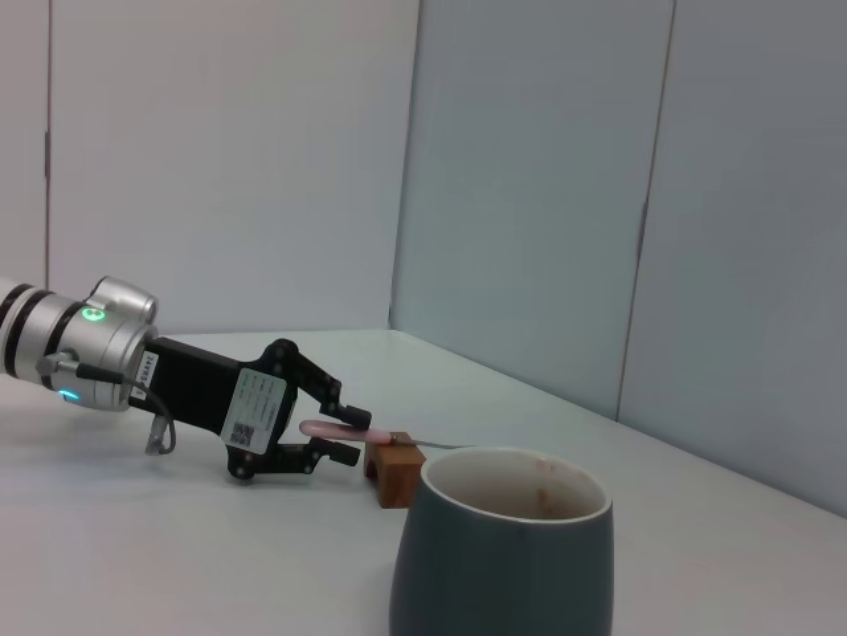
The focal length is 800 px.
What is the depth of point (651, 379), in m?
0.708
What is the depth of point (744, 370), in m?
0.634
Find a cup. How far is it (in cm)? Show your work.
Position in the image: (507, 555)
Edge pixels: (401, 541), (612, 541)
Size in pixels = 612 - 401 = 211 px
Actual size: about 8.2 cm
Depth = focal length * actual size / size in pixels = 800 * 8.2 / 211 = 31.1 cm
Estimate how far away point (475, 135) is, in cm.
89.4
